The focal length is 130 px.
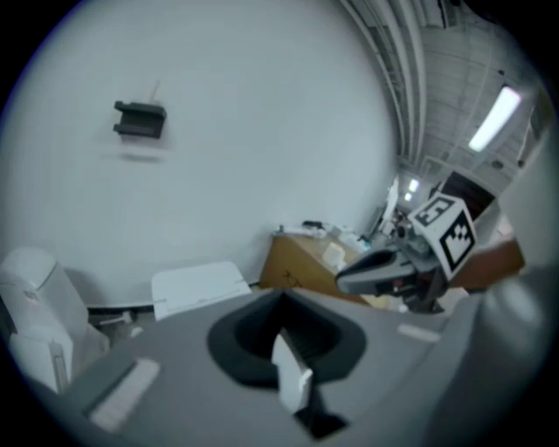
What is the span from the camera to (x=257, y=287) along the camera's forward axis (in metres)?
1.092

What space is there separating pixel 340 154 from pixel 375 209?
2.568m

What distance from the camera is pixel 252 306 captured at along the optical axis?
7.5 centimetres

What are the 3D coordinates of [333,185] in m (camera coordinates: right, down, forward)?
(0.483, -0.358, 1.131)

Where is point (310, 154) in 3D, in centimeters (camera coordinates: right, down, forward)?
(19.8, -46.7, 79.7)

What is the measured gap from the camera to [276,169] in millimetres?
709

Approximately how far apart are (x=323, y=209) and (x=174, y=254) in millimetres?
1198

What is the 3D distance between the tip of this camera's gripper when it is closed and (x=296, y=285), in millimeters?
755

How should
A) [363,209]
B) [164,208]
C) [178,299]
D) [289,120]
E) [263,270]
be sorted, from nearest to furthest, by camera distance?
[178,299], [164,208], [289,120], [263,270], [363,209]

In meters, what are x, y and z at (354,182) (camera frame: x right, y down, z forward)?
(0.855, -0.494, 1.371)

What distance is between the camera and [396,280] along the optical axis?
0.118 m

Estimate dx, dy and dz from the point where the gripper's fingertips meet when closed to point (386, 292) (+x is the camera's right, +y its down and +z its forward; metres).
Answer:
(0.121, 0.030, 0.014)

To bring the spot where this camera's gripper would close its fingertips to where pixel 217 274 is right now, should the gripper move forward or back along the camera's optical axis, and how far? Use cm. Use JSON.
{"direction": "forward", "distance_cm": 45.5}

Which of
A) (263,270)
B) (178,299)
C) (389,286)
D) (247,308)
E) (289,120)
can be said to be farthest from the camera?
(263,270)

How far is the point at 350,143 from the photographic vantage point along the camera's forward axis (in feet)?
3.265

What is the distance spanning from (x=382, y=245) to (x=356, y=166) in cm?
142.3

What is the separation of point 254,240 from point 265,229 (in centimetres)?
10.8

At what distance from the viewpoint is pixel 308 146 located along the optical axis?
2.476 feet

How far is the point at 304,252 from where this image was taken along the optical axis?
0.747 m

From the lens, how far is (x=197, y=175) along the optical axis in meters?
0.484

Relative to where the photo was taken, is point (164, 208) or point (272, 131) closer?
point (164, 208)

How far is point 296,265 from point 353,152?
1.172 meters

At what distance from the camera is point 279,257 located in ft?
2.951

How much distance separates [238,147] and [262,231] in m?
0.529

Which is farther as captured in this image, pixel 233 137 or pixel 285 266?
pixel 285 266

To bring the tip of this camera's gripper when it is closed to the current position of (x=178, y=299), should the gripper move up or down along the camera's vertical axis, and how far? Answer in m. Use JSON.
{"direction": "down", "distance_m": 0.230}
